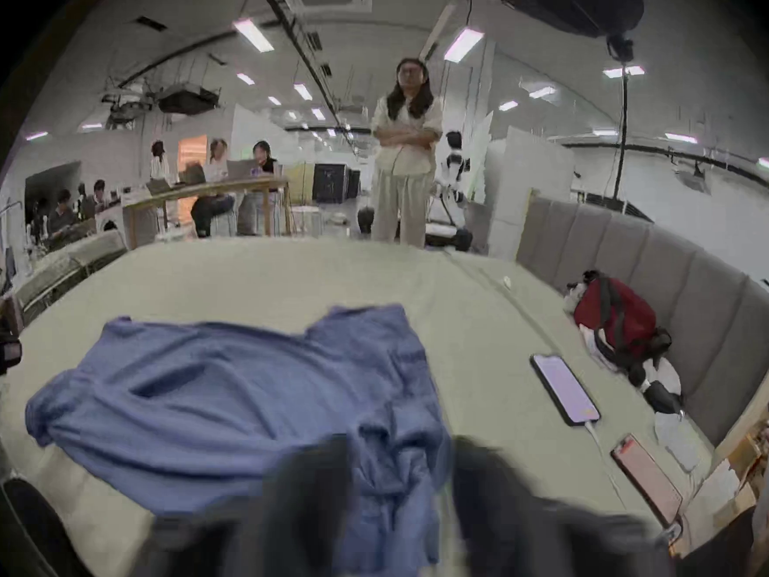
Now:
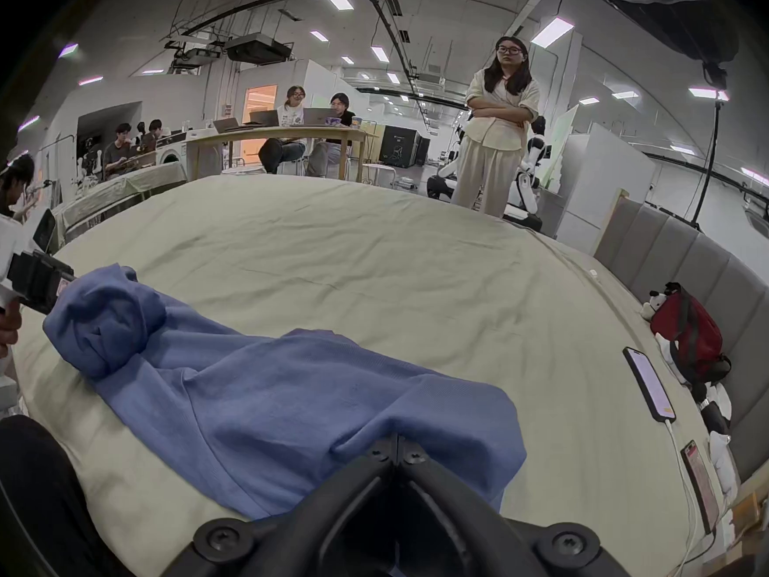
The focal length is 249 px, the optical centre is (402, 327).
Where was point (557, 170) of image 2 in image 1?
[480, 180]
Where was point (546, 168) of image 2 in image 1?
[469, 180]
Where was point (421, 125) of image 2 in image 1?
[351, 157]
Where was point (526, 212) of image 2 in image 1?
[455, 228]
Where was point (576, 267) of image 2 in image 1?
[487, 279]
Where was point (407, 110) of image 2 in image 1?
[335, 144]
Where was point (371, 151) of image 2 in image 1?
[304, 191]
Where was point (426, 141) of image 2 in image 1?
[356, 173]
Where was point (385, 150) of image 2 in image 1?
[317, 188]
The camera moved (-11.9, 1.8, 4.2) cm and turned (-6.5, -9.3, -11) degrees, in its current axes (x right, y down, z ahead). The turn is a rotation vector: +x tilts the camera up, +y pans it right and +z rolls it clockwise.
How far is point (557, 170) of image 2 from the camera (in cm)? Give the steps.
Same point in image 1: (480, 180)
Lens distortion: too large to triangulate
Depth by eye: about 250.2 cm
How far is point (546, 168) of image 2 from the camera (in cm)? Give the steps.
Same point in image 1: (469, 180)
Lens distortion: too large to triangulate
Depth by eye: about 235.8 cm
